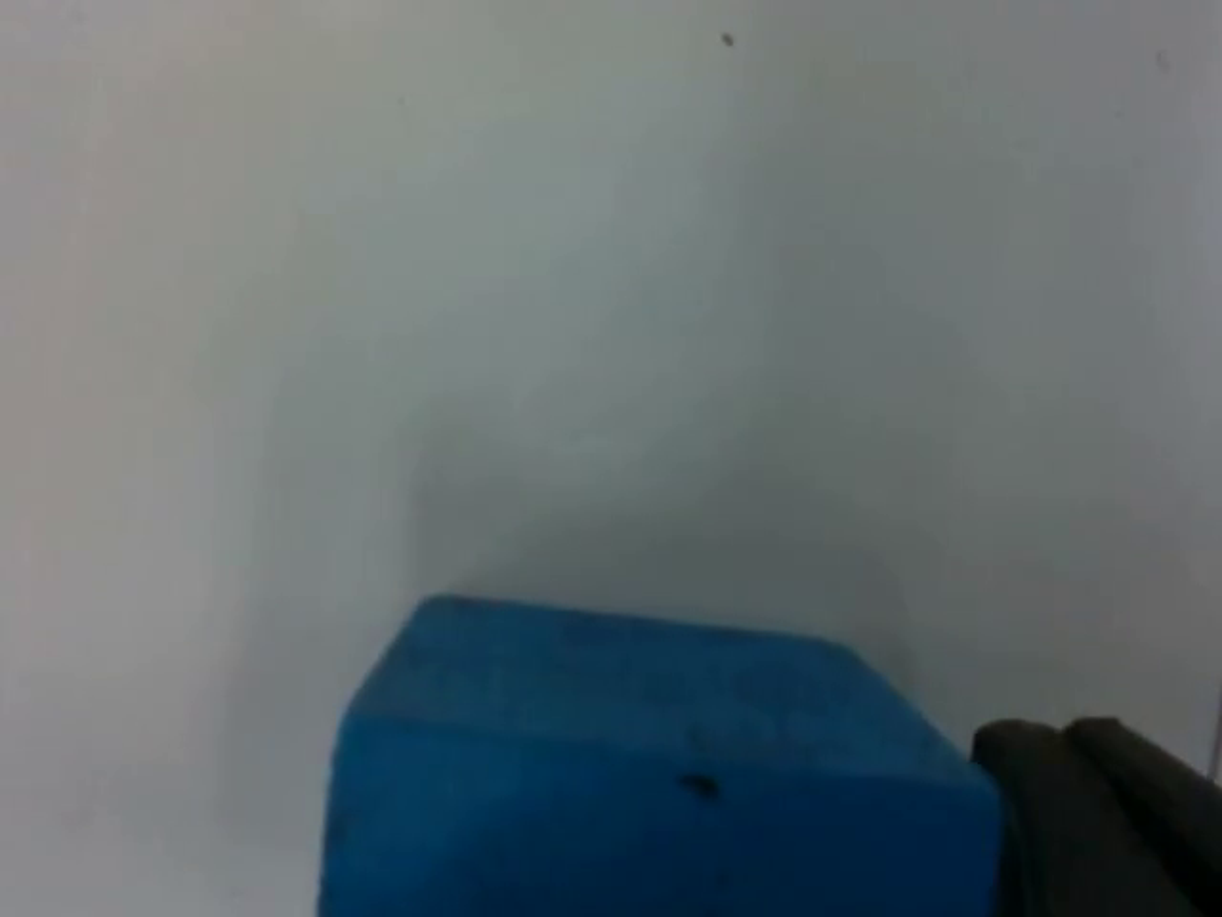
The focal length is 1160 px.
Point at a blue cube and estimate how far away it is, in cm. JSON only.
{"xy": [545, 763], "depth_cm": 9.0}
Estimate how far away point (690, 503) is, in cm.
13.8
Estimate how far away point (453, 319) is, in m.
0.136
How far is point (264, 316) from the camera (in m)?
0.136
